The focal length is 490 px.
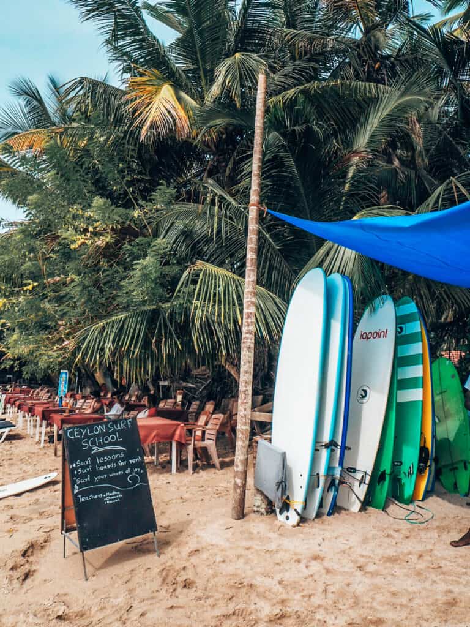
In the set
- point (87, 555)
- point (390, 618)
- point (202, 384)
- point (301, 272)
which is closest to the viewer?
point (390, 618)

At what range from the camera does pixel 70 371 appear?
55.9ft

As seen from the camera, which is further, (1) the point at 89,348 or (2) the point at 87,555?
(1) the point at 89,348

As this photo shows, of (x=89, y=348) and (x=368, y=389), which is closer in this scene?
(x=368, y=389)

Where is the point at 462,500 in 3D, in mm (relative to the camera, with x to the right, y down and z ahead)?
(2502, 2052, 5418)

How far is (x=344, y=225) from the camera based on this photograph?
4391 mm

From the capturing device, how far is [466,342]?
32.1ft

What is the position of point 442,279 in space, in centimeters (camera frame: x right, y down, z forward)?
(219, -36, 520)

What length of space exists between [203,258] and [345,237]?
4045mm

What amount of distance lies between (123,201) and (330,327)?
19.9 ft

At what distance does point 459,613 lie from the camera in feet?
10.0

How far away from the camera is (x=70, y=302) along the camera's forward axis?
8727 millimetres

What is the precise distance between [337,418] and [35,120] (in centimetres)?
1108

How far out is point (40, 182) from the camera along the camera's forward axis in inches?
374

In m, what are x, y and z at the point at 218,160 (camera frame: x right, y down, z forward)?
(-0.33, -2.97, 9.55)

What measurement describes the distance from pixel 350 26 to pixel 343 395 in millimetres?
7676

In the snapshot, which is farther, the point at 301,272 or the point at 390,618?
the point at 301,272

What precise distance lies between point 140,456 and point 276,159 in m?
5.17

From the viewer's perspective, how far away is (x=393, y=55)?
9461 mm

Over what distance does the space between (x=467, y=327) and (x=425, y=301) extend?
8.10 ft

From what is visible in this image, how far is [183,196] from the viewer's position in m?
9.59

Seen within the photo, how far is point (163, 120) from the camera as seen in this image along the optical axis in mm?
7469

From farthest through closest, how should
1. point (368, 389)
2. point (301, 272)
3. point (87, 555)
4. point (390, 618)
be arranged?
1. point (301, 272)
2. point (368, 389)
3. point (87, 555)
4. point (390, 618)
